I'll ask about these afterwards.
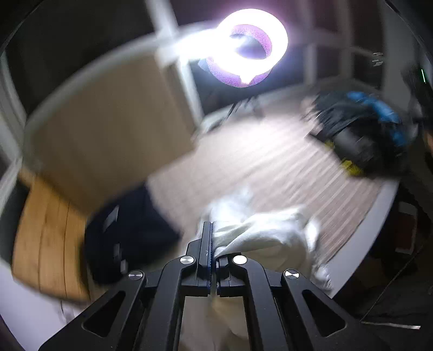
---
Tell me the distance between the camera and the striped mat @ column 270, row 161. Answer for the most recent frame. 0.475 m.
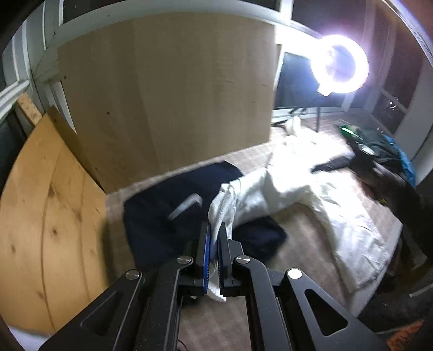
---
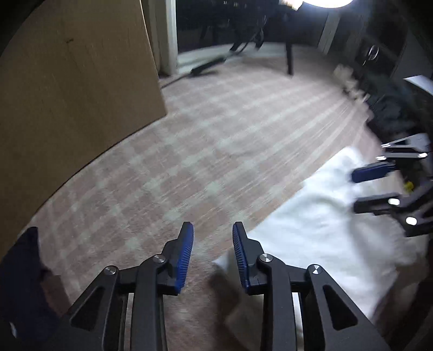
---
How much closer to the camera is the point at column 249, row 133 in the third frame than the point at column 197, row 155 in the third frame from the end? 0.372 m.
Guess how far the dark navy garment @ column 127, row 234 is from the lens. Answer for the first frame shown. 0.333 m.
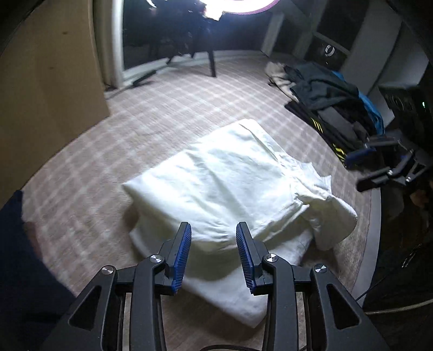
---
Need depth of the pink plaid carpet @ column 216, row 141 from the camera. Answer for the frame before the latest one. 0.181 m.
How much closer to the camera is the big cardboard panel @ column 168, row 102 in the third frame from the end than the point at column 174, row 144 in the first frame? 0.216 m.
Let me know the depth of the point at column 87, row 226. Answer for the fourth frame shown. 0.154 m.
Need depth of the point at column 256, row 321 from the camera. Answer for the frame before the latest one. 0.103 m.
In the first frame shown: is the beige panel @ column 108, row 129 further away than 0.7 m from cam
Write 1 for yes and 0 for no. 0
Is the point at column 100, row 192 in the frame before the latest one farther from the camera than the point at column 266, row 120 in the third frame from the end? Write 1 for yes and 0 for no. 0
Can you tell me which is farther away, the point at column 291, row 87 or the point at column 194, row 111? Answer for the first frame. The point at column 291, row 87.
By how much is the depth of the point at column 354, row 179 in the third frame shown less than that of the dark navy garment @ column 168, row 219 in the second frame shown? 0.154 m.
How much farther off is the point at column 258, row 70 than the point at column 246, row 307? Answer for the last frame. 0.369 m.
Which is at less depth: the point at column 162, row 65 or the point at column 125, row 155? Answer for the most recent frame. The point at column 125, row 155.
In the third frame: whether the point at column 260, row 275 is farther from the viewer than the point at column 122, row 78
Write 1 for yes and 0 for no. 0
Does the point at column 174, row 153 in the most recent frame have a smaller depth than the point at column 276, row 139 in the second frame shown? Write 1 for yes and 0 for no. 1
